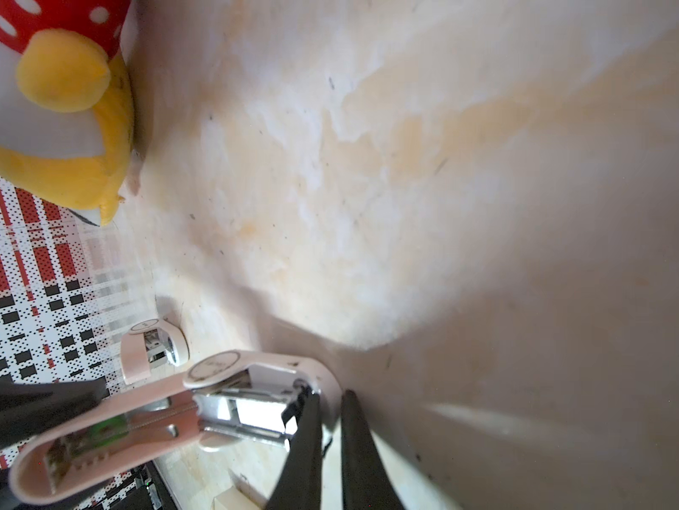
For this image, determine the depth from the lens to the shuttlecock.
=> I don't see any shuttlecock in this image.
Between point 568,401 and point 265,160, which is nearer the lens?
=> Point 568,401.
